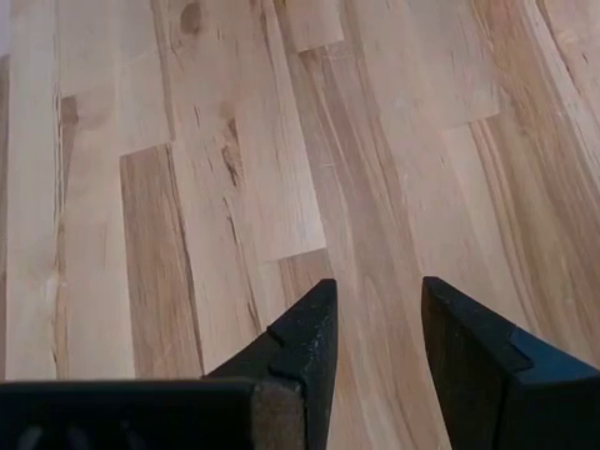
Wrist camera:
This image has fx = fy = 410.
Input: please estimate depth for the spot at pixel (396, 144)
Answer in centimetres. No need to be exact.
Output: 26 centimetres.
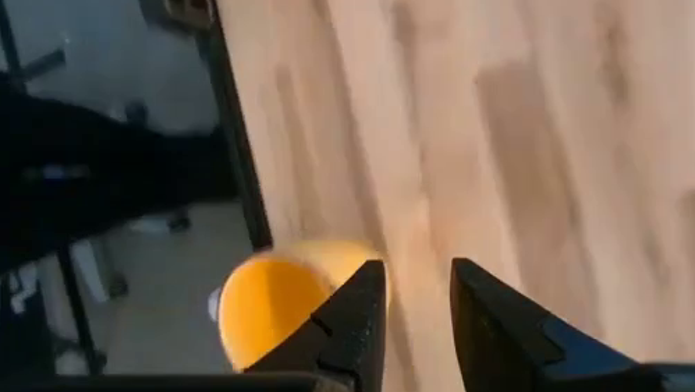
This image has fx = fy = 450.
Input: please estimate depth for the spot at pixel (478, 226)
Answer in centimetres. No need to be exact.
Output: 30 centimetres.
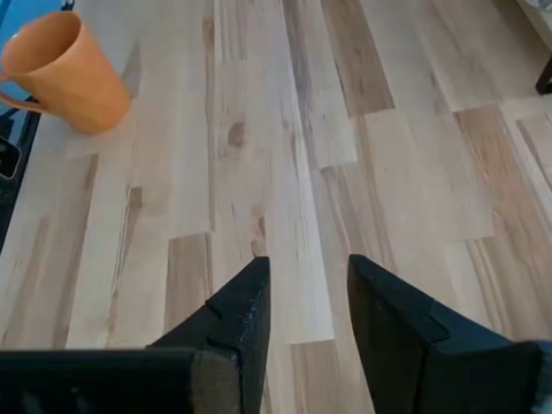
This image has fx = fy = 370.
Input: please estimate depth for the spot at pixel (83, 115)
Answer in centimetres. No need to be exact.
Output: 39 centimetres.
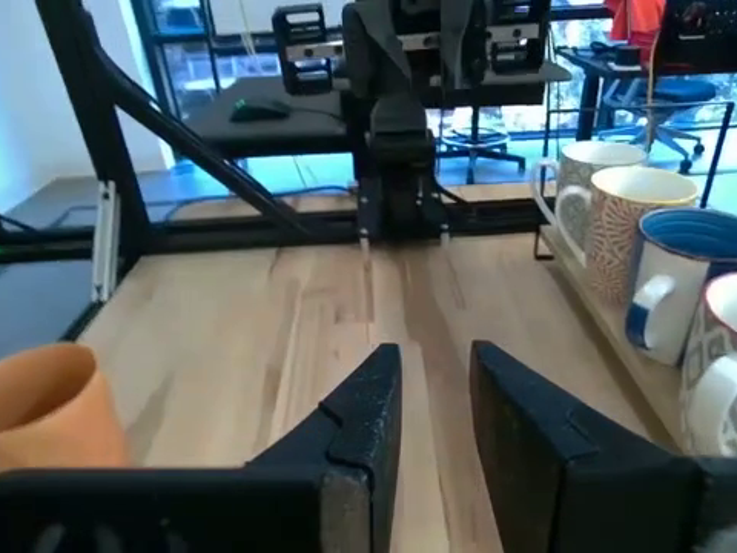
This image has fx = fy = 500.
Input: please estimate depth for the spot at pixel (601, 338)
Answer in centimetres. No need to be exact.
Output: 48 centimetres.
